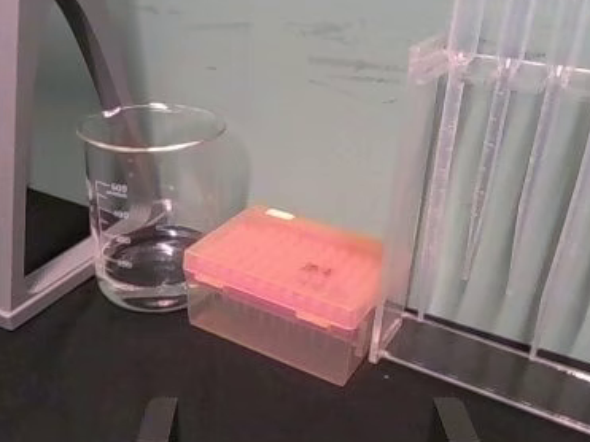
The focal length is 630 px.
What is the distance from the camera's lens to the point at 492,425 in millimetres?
334

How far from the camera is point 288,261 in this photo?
1.233ft

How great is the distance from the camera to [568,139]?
1.097 feet

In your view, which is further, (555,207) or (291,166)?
(291,166)

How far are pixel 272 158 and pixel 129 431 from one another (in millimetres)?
204

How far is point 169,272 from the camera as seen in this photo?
1.296 feet

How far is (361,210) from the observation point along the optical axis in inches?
16.45

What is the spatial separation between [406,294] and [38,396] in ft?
0.745

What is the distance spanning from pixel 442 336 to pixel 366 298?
0.078m

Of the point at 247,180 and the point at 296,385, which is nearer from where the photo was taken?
the point at 296,385

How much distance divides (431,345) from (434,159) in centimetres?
11.5

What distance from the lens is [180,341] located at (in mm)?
383

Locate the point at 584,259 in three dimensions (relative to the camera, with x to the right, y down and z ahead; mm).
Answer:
(163, 22, 357)

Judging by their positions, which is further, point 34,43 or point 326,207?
point 326,207

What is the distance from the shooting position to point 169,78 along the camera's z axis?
17.66 inches

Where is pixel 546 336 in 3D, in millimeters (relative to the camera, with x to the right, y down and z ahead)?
(152, 70, 384)

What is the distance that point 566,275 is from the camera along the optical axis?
36.1 cm

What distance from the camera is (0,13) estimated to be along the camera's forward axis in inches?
13.22

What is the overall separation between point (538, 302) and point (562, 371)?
0.137ft

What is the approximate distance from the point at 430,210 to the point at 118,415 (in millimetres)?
211

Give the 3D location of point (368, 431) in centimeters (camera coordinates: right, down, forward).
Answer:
(3.8, 10.9, 32.5)
